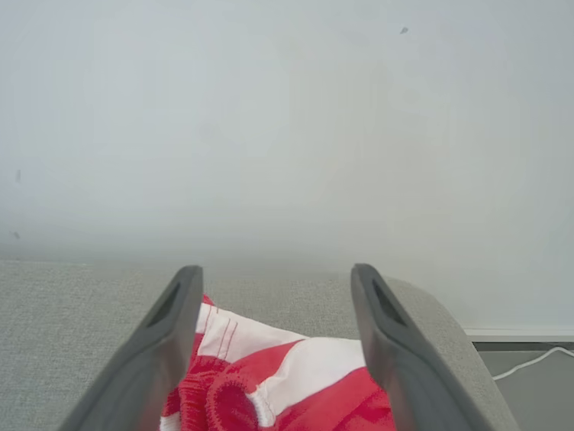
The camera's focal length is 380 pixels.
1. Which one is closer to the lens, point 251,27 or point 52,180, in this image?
point 251,27
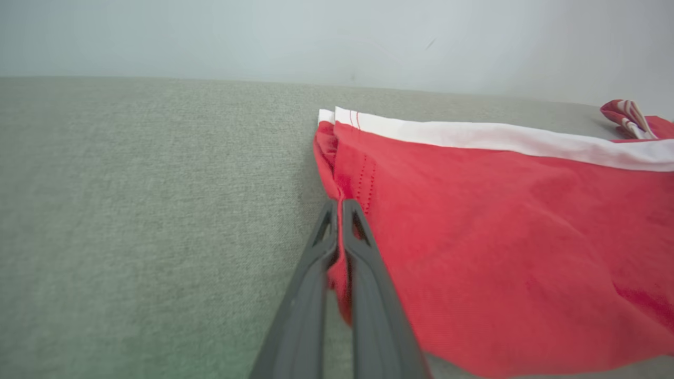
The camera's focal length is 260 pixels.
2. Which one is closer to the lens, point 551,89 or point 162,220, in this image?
point 162,220
